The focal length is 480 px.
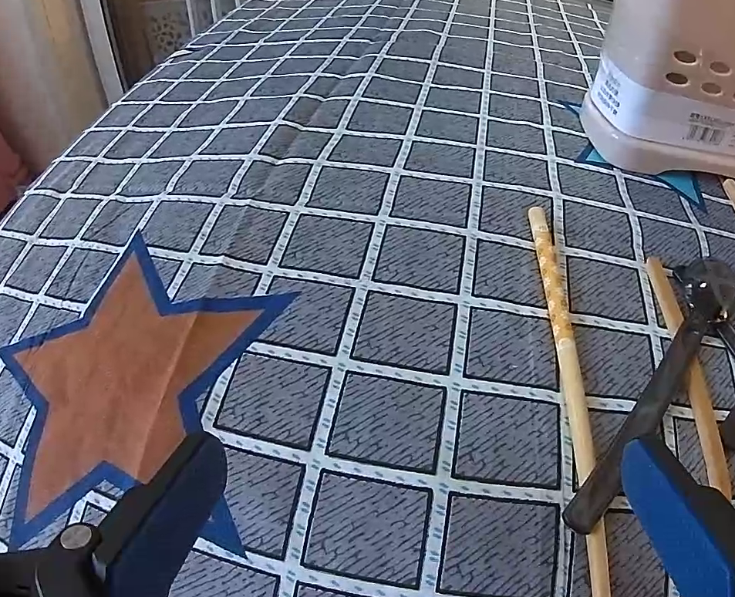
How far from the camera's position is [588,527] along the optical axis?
0.125 metres

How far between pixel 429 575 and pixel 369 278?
12.1cm

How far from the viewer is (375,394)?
169mm

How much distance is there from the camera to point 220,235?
0.225m

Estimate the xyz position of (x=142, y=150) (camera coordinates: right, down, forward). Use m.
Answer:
(-0.156, -0.099, 0.289)

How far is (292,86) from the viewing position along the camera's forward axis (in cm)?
32.6

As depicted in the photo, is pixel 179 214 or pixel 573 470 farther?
pixel 179 214

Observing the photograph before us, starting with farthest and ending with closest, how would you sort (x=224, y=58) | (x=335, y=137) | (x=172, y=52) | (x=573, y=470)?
(x=172, y=52) > (x=224, y=58) > (x=335, y=137) > (x=573, y=470)

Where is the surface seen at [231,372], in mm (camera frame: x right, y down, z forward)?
(-53, 28, 177)

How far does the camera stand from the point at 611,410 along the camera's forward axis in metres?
0.158

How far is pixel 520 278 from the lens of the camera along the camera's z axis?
0.201 meters

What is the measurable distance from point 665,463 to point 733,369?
13.0cm

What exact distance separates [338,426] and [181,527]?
0.085 metres

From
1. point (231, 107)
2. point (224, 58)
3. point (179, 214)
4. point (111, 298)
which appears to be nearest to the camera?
point (111, 298)

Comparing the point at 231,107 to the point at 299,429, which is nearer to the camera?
the point at 299,429

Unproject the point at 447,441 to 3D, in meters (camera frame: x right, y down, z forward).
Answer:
(0.027, 0.049, 0.157)

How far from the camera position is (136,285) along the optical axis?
0.208 m

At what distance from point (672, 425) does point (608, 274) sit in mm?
78

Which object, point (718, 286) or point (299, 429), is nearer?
point (299, 429)

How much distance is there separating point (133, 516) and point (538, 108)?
1.066 feet

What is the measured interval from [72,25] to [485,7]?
0.860 m

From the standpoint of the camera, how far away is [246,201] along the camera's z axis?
24.0cm

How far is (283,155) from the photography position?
265mm
